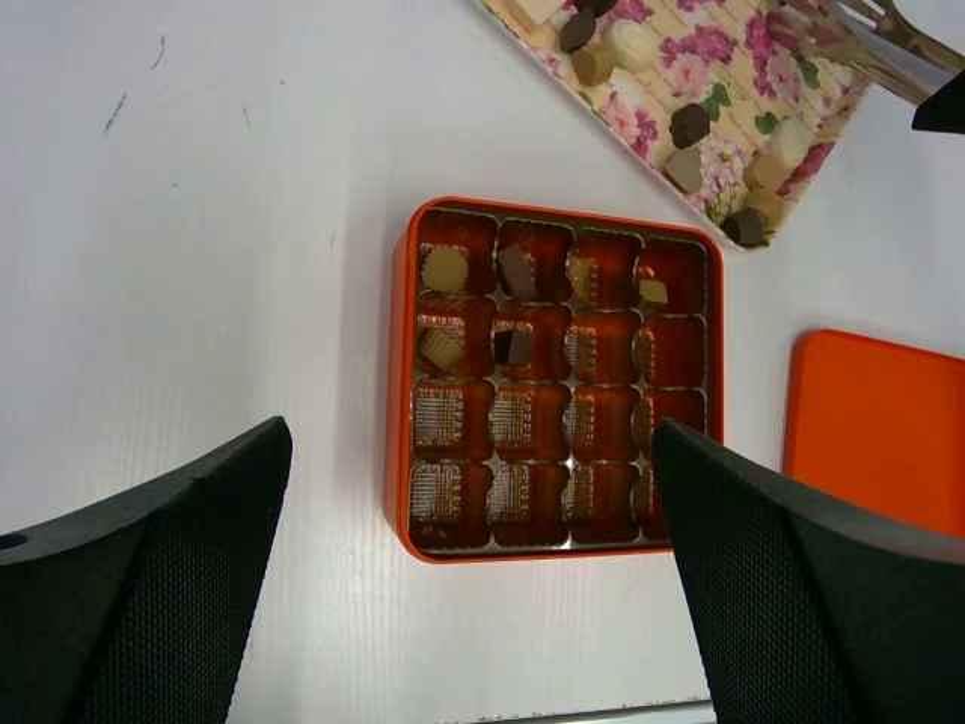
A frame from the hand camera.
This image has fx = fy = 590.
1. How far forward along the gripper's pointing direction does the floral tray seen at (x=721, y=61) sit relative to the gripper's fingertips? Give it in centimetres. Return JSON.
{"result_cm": 34.5}
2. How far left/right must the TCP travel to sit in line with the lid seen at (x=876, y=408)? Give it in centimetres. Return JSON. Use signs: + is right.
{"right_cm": 29.5}
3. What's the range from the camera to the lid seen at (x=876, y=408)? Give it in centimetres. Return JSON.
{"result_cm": 43.3}
